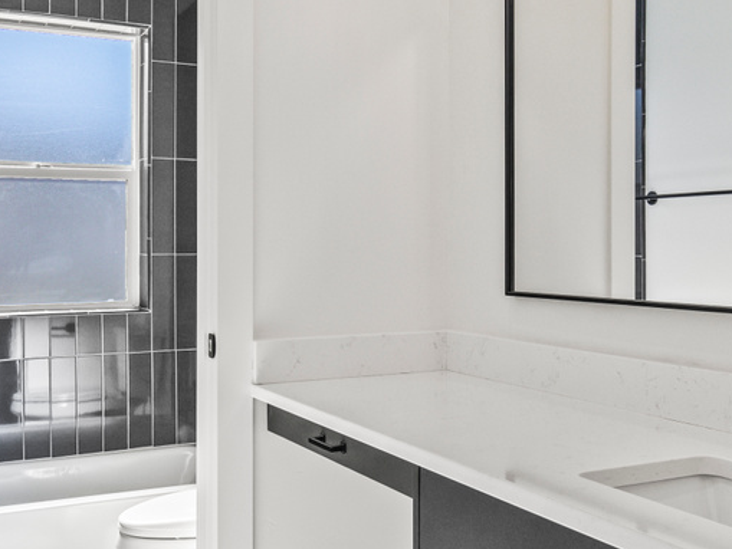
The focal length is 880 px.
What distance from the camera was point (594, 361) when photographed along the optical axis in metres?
1.84

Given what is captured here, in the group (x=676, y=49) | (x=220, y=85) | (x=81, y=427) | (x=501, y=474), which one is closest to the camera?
(x=501, y=474)

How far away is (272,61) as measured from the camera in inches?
83.4

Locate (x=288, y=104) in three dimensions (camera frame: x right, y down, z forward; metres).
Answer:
(-0.19, -0.41, 2.14)

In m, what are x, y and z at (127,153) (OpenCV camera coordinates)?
(-1.00, -0.51, 3.69)

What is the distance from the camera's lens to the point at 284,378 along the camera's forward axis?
2.12 metres

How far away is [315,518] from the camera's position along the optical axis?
85.9 inches

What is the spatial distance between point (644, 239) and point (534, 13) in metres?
0.63

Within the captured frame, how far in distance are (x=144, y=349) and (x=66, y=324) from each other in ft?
1.09

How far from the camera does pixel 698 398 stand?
5.24ft

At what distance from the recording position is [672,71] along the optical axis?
1669 mm

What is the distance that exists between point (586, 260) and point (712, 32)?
52 cm

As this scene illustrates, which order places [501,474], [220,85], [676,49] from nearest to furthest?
[501,474] < [676,49] < [220,85]

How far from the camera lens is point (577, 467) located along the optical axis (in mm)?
1273

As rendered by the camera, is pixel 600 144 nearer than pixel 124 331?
Yes

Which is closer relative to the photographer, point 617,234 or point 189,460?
point 617,234

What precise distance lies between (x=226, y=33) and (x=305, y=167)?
363 millimetres

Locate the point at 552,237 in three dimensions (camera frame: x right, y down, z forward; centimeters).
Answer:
(42, -8, 198)

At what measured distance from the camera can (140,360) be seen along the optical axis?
3.66 meters

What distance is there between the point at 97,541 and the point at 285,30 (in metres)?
1.83

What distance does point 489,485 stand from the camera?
1.20 metres

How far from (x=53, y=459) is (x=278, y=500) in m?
1.69

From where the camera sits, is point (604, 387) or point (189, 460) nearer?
point (604, 387)
